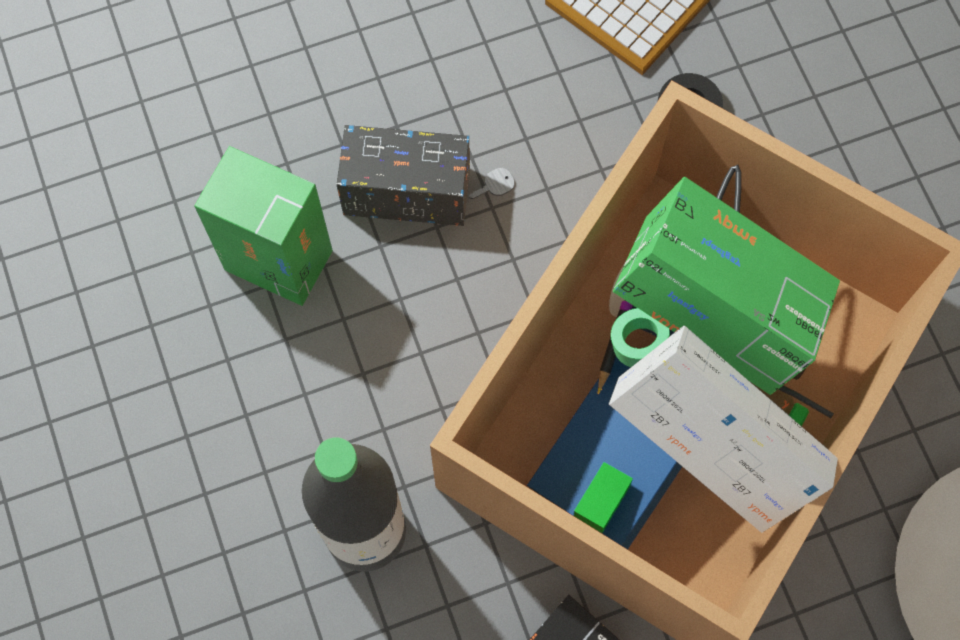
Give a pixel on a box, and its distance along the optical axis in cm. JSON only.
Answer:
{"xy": [729, 286], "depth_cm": 119.7}

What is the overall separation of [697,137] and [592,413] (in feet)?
0.898

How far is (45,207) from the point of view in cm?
146.1

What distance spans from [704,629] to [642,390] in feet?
0.686

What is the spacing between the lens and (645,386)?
1.177m

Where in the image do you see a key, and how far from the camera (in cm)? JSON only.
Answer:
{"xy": [496, 183], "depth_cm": 146.6}

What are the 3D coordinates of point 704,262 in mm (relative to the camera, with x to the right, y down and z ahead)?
(184, -47, 1199)

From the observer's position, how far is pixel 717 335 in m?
1.219

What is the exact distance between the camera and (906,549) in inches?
52.75

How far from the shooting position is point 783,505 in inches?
47.40

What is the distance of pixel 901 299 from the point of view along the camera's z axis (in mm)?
1395

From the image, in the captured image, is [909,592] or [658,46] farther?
[658,46]

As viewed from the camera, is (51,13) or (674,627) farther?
(51,13)

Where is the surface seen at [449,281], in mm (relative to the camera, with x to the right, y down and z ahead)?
(-30, -38, 1437)

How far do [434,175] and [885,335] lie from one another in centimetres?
46.2

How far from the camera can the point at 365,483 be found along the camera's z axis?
1.137 m

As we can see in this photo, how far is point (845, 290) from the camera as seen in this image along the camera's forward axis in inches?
56.35

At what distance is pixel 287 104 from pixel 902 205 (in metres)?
0.631

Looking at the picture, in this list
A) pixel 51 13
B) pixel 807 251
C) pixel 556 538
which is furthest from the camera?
pixel 51 13
